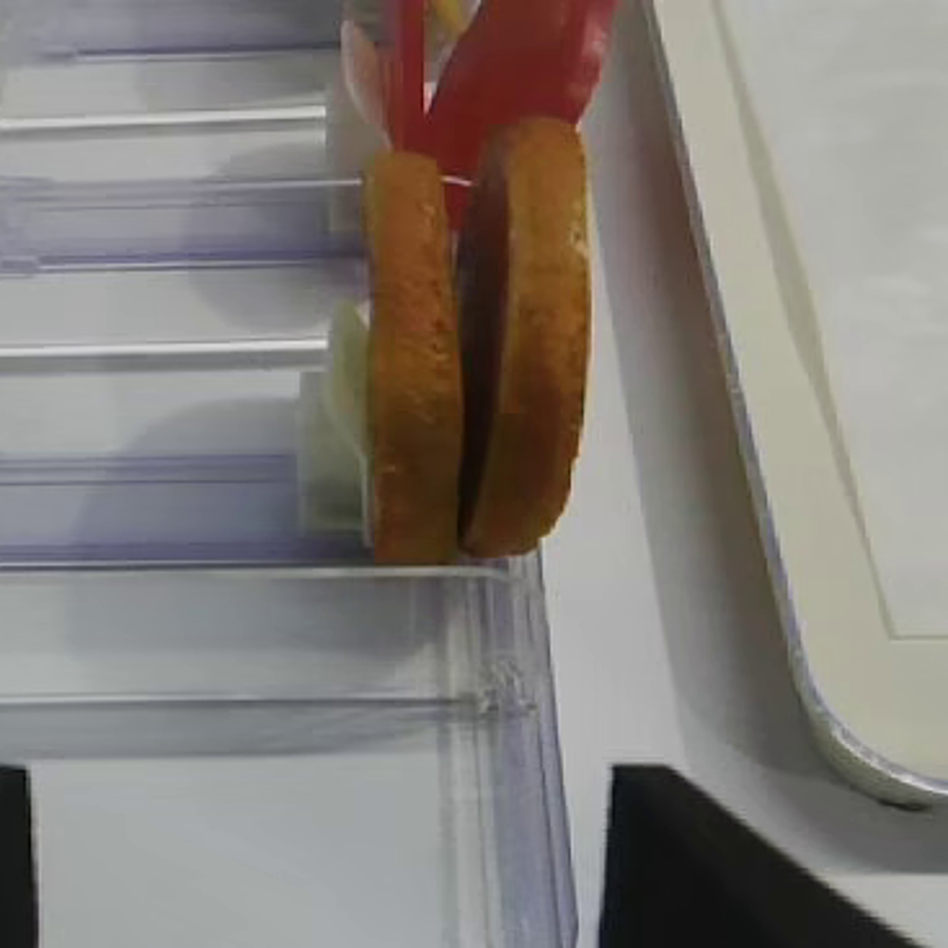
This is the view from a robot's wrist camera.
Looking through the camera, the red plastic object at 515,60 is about fourteen inches away.
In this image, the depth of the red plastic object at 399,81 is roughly fourteen inches.
